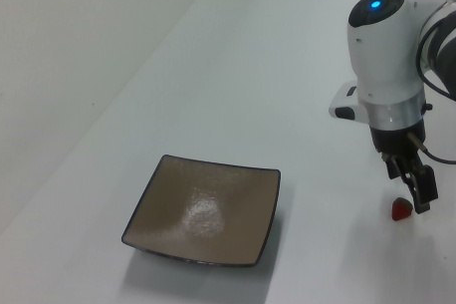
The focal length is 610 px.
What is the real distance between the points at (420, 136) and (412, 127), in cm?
2.5
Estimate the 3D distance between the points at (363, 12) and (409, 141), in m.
0.21
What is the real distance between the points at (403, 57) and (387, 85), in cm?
4.5
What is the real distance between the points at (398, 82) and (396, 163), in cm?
16.3
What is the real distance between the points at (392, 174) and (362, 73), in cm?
27.3
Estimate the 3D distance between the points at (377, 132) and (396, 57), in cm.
14.0
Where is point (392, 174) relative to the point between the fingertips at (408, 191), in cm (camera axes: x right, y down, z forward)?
-1.6, -2.4, 3.0
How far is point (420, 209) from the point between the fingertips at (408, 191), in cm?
5.6
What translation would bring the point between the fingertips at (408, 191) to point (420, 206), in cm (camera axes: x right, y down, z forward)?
-0.1, 1.5, -5.7
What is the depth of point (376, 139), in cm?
88.3
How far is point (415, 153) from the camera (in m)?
0.88
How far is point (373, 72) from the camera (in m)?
0.79
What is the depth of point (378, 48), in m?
0.76
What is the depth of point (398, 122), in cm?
83.0
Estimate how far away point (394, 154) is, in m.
0.88
